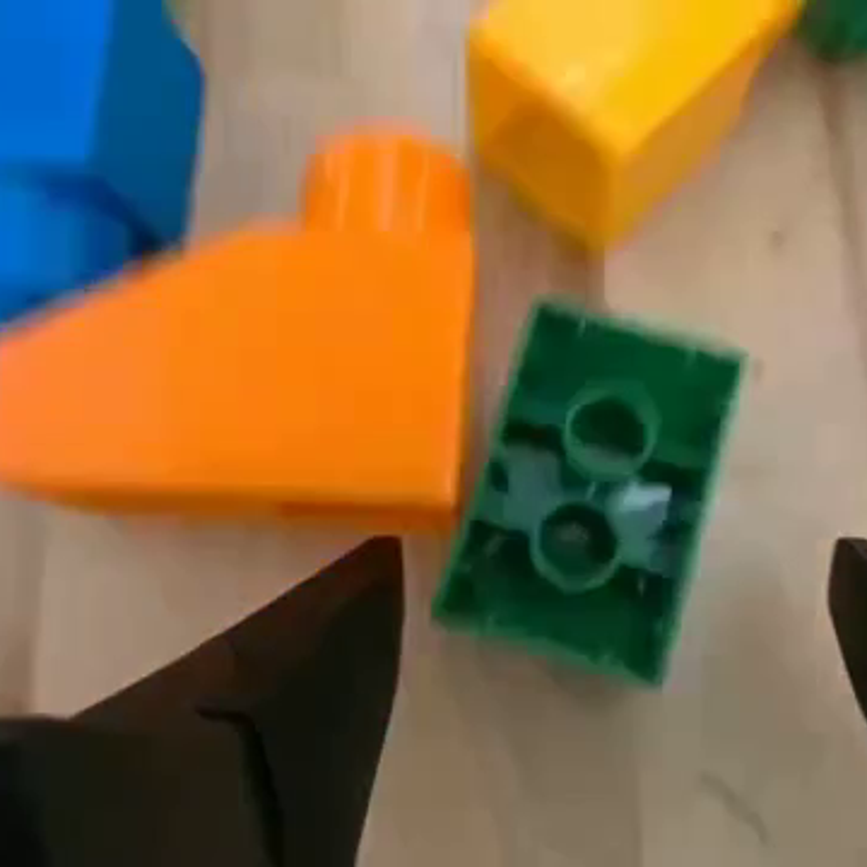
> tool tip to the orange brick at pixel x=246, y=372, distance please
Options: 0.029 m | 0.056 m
0.056 m
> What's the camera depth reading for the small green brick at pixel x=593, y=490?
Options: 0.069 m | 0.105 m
0.105 m
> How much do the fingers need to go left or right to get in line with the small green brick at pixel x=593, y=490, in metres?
Left by 0.005 m.
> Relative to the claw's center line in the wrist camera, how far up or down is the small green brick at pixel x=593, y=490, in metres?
Up by 0.012 m.
